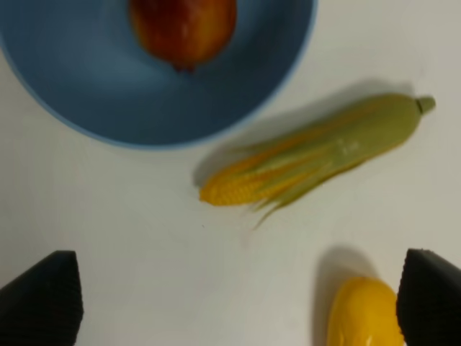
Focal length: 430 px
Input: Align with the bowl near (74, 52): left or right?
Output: Left.
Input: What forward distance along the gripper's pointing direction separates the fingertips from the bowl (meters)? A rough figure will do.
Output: 0.24m.
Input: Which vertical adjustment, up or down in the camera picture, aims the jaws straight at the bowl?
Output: Up.
